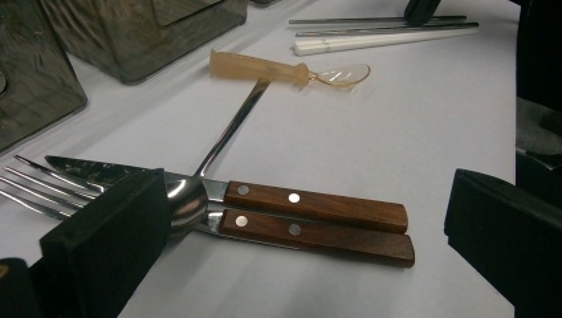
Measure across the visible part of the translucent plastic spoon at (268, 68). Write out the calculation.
Actual size ≈ 13.6 cm
Endpoints: (209, 64), (366, 77)
Size in the image = √((366 − 209)² + (77 − 64)²) = 158 px
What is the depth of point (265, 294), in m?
0.132
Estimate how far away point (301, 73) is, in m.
0.235
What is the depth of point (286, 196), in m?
0.154
